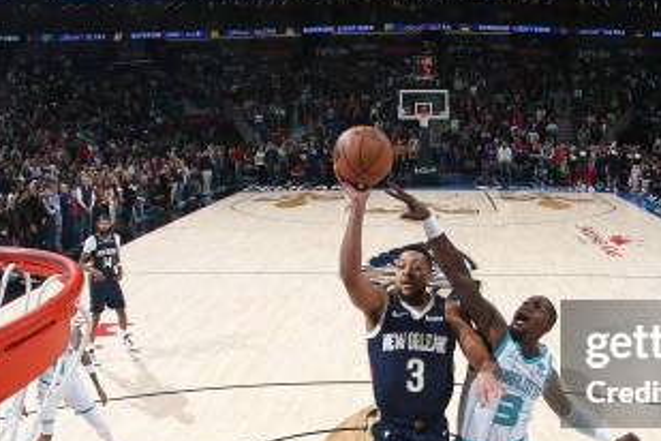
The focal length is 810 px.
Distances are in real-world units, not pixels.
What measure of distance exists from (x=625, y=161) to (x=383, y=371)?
19.9 meters

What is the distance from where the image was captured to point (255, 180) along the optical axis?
75.5 ft

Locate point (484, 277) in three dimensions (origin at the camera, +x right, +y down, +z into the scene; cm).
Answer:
(235, 86, 1208)

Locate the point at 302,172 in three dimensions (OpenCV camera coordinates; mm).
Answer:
(-720, -1334, 22648)

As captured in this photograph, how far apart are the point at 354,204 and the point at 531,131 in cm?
2204

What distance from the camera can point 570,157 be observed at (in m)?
22.2

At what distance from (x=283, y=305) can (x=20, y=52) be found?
25.7 metres

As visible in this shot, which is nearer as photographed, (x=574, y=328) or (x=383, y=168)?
(x=383, y=168)

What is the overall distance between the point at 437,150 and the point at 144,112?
10.6 m

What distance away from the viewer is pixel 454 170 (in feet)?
77.7

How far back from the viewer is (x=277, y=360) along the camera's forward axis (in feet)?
29.3

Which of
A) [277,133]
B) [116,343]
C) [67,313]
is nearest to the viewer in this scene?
[67,313]

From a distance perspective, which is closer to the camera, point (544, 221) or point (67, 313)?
point (67, 313)

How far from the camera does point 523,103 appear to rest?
88.6 ft

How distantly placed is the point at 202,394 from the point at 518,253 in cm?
723

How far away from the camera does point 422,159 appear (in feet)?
80.0

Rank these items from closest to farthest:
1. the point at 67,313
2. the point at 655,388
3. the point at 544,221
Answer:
the point at 67,313 < the point at 655,388 < the point at 544,221

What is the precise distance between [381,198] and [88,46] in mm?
18114

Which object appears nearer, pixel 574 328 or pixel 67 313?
pixel 67 313

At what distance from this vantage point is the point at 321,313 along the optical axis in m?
10.7

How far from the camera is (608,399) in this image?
754 centimetres

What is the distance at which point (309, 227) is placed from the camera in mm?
16531

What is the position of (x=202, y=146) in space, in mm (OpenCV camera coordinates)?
(-3885, -2285, 25743)
